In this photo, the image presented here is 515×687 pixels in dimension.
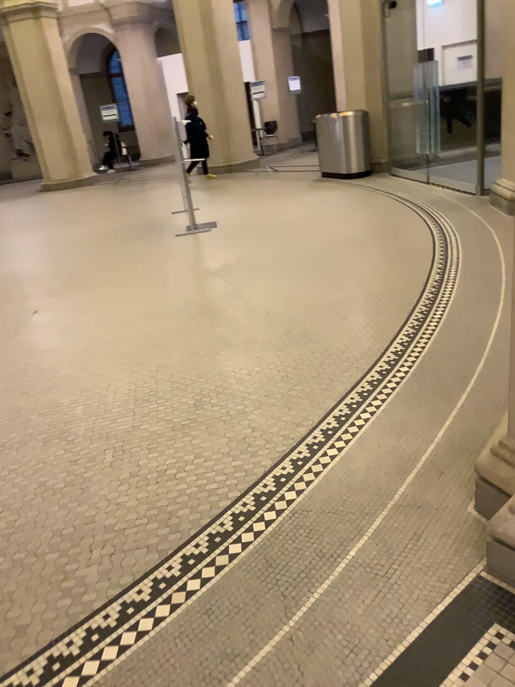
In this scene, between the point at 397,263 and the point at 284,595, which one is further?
the point at 397,263

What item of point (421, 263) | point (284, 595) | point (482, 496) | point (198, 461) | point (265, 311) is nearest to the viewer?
point (284, 595)

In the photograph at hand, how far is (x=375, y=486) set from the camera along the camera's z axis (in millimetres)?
2125

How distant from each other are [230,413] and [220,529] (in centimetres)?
82

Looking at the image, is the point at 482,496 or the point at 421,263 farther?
the point at 421,263

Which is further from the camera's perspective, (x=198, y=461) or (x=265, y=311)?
(x=265, y=311)

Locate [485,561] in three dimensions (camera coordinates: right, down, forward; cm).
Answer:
(68, 67, 170)

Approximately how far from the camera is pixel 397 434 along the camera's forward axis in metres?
2.42

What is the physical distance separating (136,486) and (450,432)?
131cm

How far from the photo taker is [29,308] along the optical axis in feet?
16.2

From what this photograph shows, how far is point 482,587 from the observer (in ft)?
5.35

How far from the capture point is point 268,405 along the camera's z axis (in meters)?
2.81

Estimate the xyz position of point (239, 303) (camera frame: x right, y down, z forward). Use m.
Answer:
(-0.13, -0.25, 4.31)

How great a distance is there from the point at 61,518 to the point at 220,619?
0.84 meters

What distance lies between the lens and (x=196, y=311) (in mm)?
4277

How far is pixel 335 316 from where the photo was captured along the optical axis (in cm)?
379

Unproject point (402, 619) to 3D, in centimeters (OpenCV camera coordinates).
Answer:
(40, 78, 157)

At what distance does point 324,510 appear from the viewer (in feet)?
6.70

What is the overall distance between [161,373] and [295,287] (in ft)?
5.11

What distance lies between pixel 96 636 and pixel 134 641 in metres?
0.12

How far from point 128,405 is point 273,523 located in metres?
1.26

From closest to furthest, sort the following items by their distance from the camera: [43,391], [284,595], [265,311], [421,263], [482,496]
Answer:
[284,595] → [482,496] → [43,391] → [265,311] → [421,263]

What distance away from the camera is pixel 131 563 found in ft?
6.28
